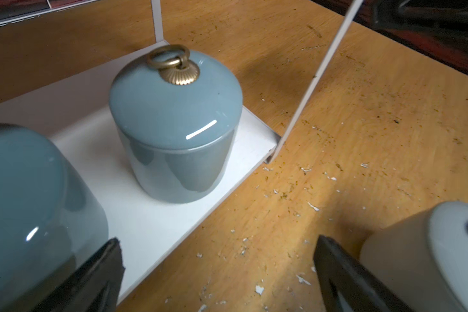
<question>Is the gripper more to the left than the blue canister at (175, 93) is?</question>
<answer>no</answer>
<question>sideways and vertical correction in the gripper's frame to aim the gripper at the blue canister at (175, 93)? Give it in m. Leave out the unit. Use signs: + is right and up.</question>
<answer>-0.02, +0.05</answer>
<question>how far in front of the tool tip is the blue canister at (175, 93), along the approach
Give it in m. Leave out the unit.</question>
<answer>0.04</answer>
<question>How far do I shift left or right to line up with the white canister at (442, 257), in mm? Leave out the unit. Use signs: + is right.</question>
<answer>+127</answer>
